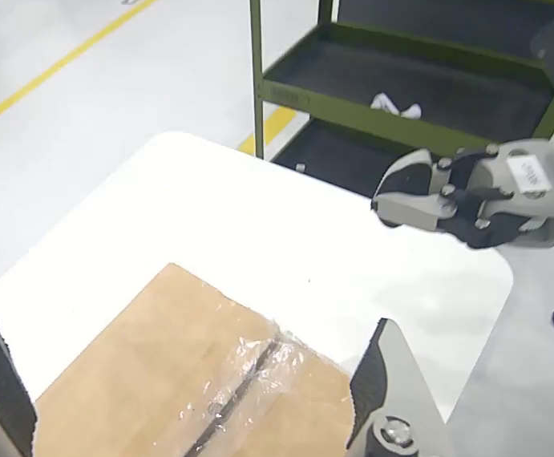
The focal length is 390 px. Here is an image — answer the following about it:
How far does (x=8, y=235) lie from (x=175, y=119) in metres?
0.923

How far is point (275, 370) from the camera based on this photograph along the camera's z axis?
0.868ft

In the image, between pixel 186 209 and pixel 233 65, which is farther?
pixel 233 65

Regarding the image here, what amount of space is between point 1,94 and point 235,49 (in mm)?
1380

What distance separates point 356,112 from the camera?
3.395 ft

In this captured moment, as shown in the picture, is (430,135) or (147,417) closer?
(147,417)

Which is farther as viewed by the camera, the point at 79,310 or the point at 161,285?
the point at 79,310

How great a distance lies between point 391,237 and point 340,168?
0.868 metres

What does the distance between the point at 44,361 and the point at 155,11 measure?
279.2 cm

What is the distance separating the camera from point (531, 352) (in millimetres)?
1103

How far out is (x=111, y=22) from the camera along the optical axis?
2.588 m

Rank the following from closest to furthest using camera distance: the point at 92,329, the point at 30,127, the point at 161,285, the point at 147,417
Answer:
the point at 147,417 → the point at 161,285 → the point at 92,329 → the point at 30,127

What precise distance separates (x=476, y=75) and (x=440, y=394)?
98.5 centimetres

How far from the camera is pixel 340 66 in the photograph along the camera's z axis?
1.216m

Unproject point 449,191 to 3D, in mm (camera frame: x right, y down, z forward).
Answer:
(118, -24, 309)

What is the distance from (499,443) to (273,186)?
837mm

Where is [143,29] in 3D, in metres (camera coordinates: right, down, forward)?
(-0.827, -1.253, 2.497)

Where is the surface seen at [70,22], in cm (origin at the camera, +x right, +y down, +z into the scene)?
(-141.4, -146.1, 265.6)

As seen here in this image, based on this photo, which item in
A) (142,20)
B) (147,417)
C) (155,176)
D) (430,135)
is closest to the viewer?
(147,417)

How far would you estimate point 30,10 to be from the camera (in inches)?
112.93

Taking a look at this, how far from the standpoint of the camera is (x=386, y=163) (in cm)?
141.3

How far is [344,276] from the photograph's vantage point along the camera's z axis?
52.7 cm

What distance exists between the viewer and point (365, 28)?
4.134 feet
